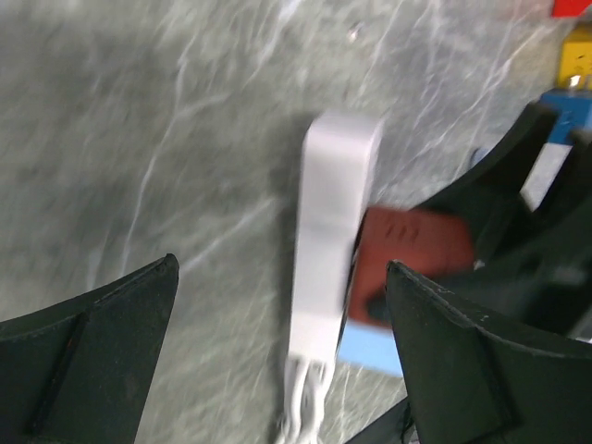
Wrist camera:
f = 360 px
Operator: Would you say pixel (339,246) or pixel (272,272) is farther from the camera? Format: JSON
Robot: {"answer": "pixel (272,272)"}
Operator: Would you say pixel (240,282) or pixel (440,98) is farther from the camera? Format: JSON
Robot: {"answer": "pixel (440,98)"}
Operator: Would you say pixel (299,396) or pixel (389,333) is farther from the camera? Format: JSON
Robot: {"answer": "pixel (299,396)"}
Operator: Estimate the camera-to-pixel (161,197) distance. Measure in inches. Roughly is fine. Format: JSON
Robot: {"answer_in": 7}
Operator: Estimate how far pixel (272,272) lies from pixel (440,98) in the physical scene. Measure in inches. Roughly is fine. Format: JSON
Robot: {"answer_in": 8}
